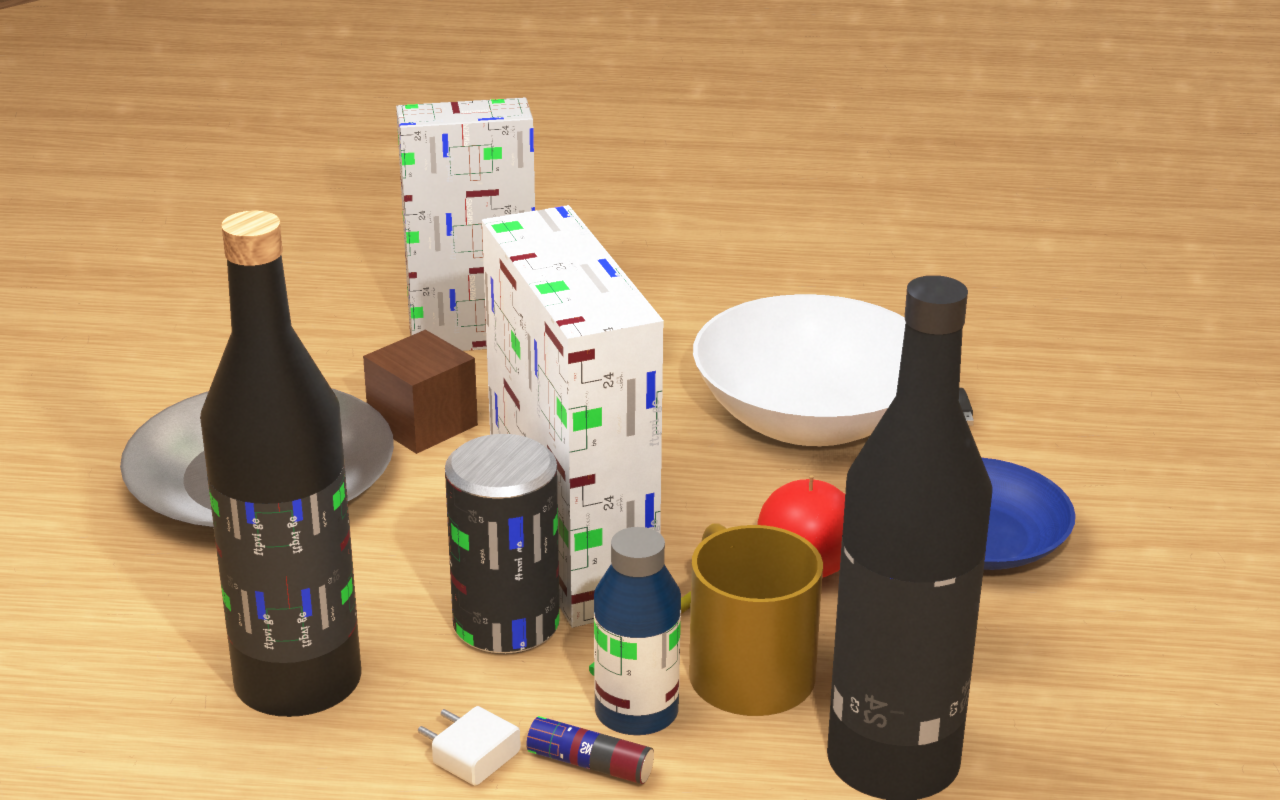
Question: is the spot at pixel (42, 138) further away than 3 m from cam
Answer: No.

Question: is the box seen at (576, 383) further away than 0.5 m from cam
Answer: Yes.

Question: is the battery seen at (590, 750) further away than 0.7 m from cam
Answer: Yes.

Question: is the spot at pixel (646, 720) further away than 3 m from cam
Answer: No.

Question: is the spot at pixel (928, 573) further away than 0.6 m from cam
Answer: Yes.

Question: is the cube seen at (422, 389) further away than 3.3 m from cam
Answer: No.

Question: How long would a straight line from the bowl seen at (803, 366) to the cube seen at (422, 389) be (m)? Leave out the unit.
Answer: 0.293

